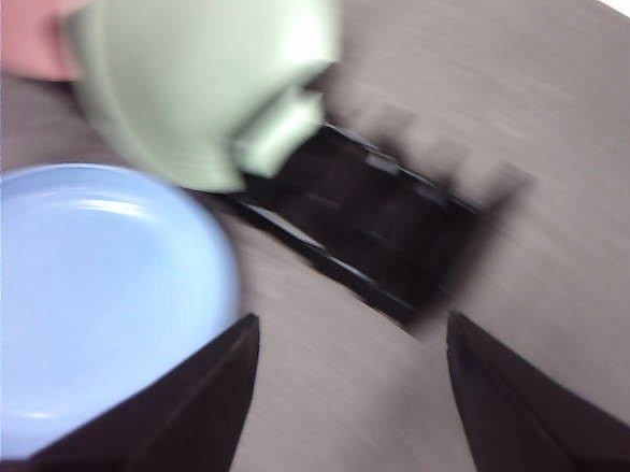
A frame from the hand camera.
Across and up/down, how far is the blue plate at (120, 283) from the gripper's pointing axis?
15.1 centimetres left, then 8.5 centimetres down.
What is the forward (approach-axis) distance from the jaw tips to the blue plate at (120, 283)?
17.4 centimetres.
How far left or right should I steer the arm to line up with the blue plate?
15.1 centimetres left.
